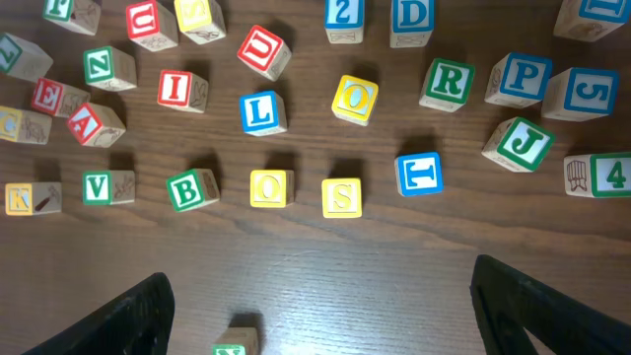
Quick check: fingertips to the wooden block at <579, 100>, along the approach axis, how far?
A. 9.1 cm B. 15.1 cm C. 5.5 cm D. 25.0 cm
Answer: B.
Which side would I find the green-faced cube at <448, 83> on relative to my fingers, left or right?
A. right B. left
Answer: A.
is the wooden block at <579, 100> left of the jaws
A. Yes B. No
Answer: B.
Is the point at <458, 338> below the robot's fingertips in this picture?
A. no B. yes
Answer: B.
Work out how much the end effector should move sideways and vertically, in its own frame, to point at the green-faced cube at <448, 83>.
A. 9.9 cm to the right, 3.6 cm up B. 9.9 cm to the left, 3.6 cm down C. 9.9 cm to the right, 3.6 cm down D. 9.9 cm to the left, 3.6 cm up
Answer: A.
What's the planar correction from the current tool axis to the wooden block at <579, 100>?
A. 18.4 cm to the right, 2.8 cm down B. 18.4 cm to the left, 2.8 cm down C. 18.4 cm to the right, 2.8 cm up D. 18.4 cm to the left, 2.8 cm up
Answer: C.
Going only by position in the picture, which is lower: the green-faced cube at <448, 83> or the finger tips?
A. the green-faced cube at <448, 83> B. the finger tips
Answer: B.
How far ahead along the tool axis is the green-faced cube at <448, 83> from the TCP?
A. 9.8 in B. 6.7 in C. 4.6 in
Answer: B.
